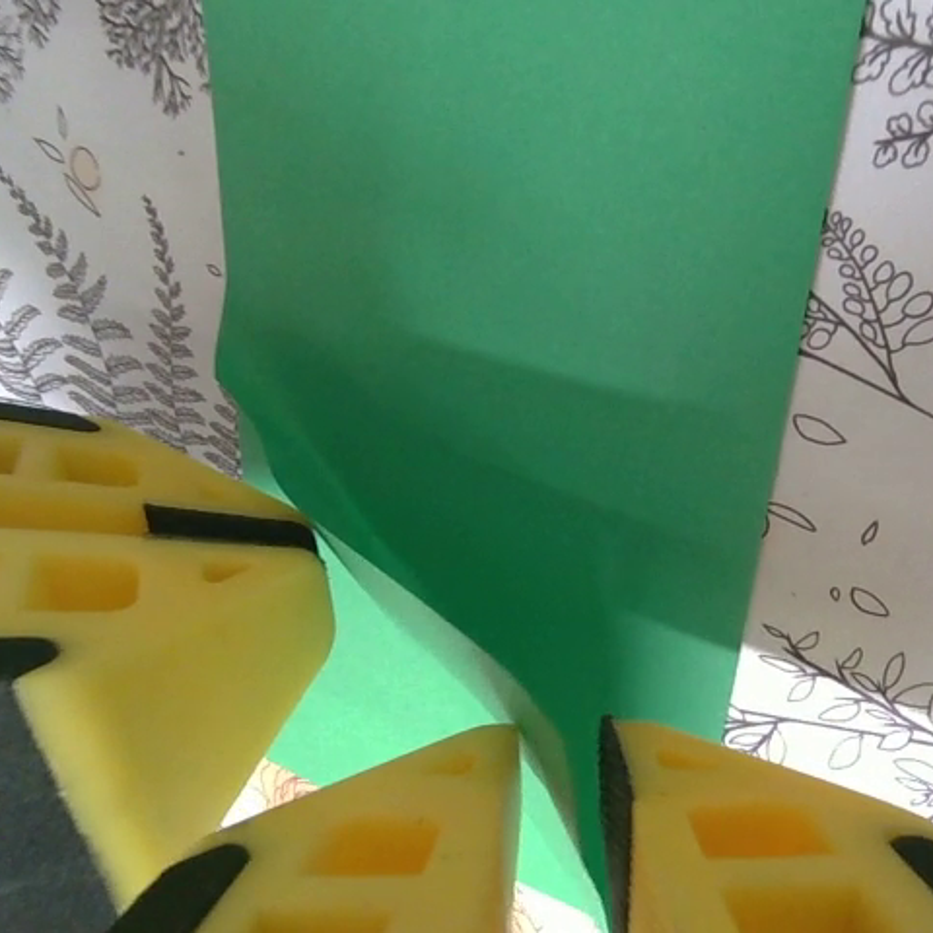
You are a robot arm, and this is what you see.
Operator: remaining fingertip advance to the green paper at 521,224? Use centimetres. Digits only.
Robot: 4
